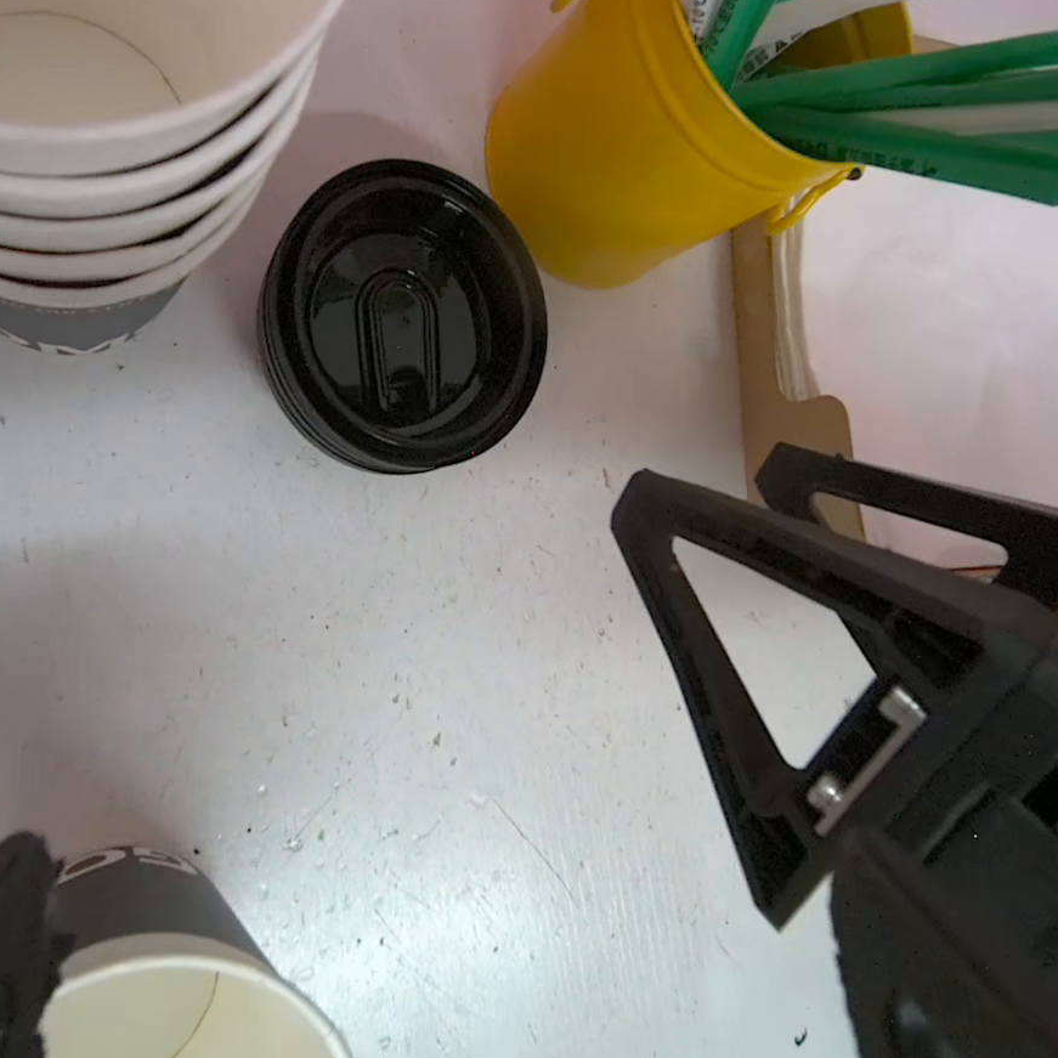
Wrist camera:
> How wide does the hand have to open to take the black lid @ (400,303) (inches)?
About 3.6 in.
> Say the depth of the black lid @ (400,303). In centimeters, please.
About 26.3 cm.
